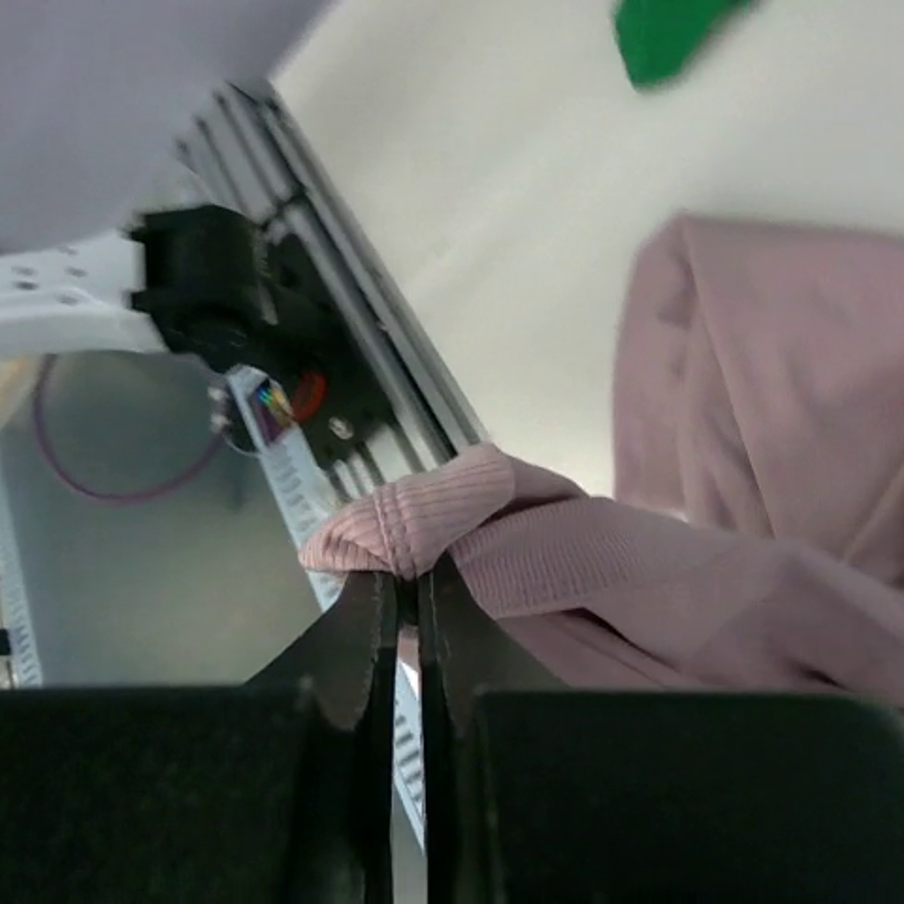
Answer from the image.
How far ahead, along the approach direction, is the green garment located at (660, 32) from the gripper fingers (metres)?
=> Close to 0.366 metres.
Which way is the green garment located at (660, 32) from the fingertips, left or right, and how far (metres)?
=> Estimate: 0.139 metres to the right.
